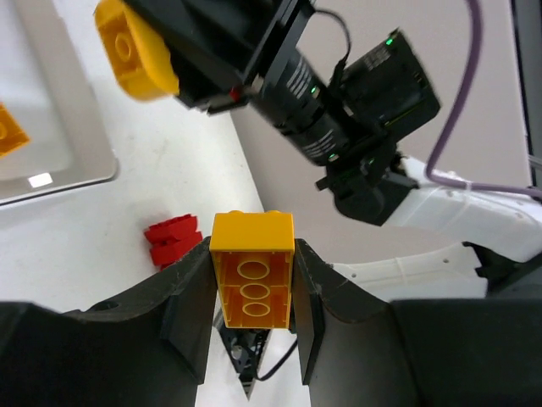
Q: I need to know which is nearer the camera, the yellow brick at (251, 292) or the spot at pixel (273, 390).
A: The yellow brick at (251, 292) is nearer.
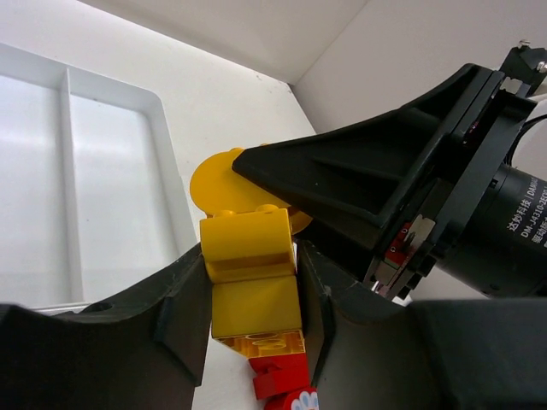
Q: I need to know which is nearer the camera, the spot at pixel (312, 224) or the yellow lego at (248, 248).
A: The yellow lego at (248, 248) is nearer.
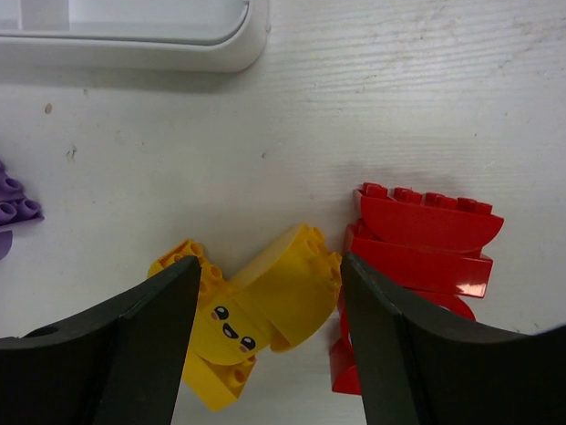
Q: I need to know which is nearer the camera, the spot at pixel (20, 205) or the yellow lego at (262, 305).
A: The yellow lego at (262, 305) is nearer.
